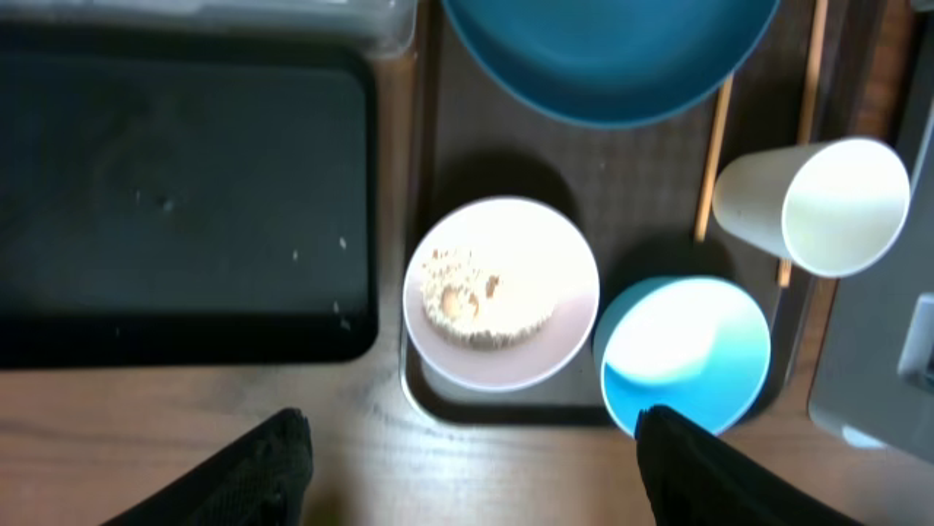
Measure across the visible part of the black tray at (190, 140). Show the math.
Real span ≈ 19.9 cm
Edge pixels: (188, 34), (188, 363)
Apparent span = 363 - 34 = 329 px
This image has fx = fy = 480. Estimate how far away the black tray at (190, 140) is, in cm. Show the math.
Distance = focal length · real span / apparent span = 480 · 19.9 / 329 = 29.0 cm
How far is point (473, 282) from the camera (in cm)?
30.9
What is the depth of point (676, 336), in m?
0.35
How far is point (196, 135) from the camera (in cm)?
28.7
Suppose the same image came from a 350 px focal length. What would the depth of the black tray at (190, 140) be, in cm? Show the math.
Distance = focal length · real span / apparent span = 350 · 19.9 / 329 = 21.2 cm
